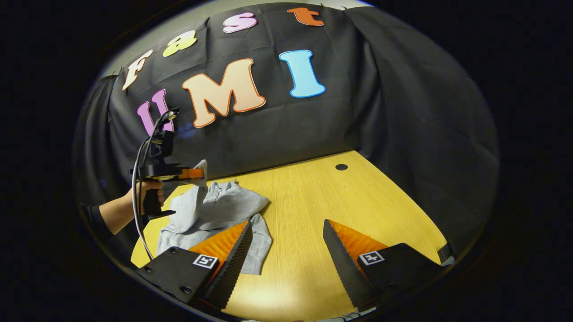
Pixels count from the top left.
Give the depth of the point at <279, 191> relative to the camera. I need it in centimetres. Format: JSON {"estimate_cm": 54.0}
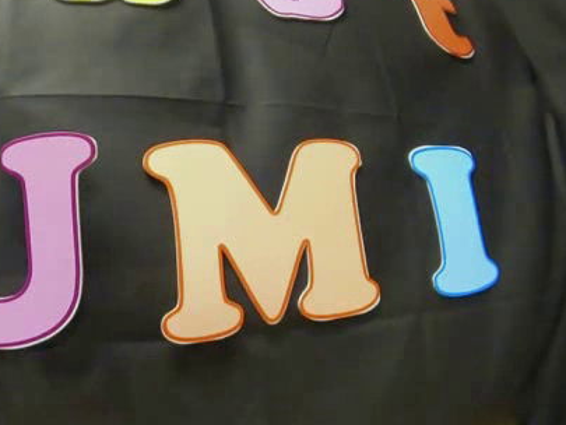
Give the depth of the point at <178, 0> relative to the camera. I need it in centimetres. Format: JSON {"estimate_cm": 67.0}
